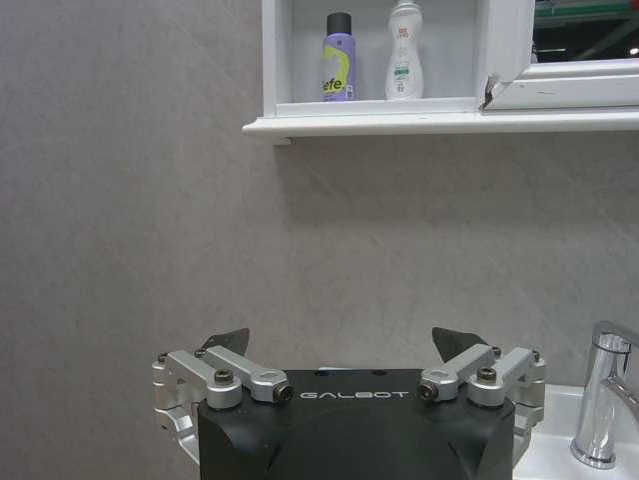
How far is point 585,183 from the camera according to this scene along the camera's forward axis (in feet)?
1.786

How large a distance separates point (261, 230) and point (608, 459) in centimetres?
58.6

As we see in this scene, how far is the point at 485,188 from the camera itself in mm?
570

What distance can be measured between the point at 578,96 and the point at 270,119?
1.183 feet

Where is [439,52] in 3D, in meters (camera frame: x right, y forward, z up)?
(0.172, 0.567, 0.281)

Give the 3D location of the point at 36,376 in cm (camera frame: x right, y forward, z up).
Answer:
(-57.1, 77.2, -26.3)

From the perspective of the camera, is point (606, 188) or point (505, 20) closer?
point (505, 20)

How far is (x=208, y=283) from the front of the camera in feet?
2.215

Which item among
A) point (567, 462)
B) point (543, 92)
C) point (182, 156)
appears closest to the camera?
point (543, 92)

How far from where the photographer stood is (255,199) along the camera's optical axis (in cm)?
63.8

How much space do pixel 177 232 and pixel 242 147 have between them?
18.7 centimetres

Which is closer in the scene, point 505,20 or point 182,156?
point 505,20

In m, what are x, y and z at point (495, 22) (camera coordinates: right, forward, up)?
(0.199, 0.442, 0.254)

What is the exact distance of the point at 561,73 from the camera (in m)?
0.432

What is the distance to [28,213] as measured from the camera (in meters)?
0.722

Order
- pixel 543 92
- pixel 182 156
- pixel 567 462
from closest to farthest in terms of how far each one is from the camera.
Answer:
pixel 543 92, pixel 567 462, pixel 182 156

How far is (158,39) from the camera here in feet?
2.061

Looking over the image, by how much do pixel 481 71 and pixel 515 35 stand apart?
0.052 m

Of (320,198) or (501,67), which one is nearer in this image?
(501,67)

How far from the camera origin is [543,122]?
1.435ft

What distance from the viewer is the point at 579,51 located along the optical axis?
1.513 ft

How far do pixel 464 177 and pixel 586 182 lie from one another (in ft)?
0.541

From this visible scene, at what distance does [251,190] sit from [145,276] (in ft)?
0.834
